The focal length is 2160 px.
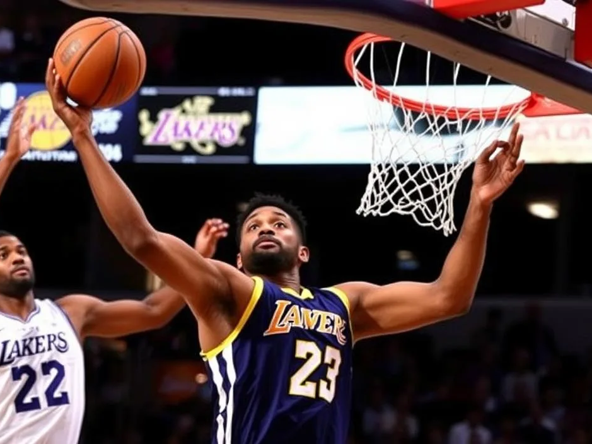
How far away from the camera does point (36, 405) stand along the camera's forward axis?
7.97m

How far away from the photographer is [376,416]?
14809mm

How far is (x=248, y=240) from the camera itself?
6273mm

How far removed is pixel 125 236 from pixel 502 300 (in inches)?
445

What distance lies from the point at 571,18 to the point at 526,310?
32.6 feet

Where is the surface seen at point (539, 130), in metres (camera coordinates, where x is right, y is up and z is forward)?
(1.64, 0.62, 14.51)

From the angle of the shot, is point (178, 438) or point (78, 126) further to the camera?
point (178, 438)

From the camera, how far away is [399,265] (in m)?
17.9

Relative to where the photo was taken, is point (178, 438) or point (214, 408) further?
point (178, 438)

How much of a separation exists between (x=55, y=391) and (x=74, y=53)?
2.47 metres

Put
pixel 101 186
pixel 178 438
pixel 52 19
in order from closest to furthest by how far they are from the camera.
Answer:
pixel 101 186 < pixel 178 438 < pixel 52 19

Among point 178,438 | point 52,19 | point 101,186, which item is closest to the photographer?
point 101,186

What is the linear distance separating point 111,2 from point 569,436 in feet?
30.8

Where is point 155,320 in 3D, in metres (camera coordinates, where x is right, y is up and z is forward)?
(-0.56, -0.39, 8.64)

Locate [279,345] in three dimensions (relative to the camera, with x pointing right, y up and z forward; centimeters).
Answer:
(-4, -33, 584)

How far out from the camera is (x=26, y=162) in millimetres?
16623

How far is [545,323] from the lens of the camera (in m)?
16.4

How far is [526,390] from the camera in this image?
14494 millimetres

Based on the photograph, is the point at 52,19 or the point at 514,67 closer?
the point at 514,67

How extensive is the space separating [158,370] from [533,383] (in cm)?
384

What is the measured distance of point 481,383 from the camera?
1470cm

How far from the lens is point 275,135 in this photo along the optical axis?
1545 cm

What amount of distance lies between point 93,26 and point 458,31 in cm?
106
